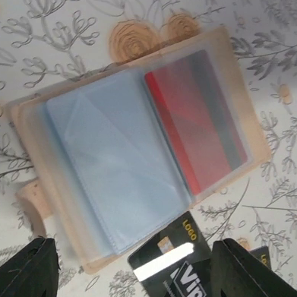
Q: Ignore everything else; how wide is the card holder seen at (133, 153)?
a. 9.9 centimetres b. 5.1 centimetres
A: a
